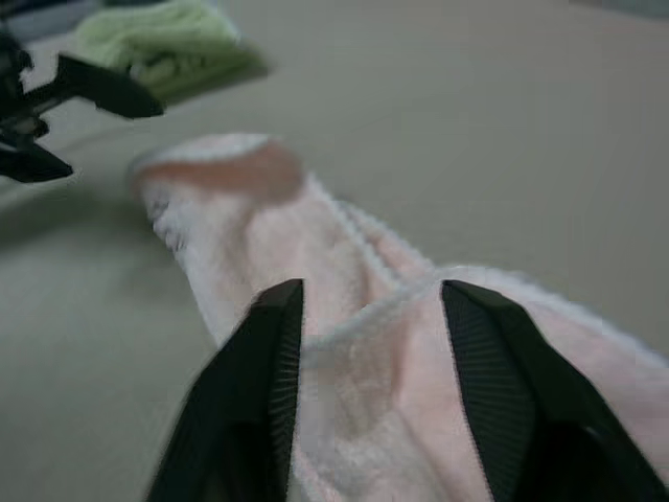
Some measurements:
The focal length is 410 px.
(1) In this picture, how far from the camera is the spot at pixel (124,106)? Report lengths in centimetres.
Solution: approximately 25.2cm
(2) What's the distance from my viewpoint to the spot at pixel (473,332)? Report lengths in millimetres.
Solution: approximately 84mm
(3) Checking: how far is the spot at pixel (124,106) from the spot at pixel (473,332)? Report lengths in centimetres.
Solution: approximately 25.2cm
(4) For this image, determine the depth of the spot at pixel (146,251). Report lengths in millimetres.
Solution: approximately 266mm
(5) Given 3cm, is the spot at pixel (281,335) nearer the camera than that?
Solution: no
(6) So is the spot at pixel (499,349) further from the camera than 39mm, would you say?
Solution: yes
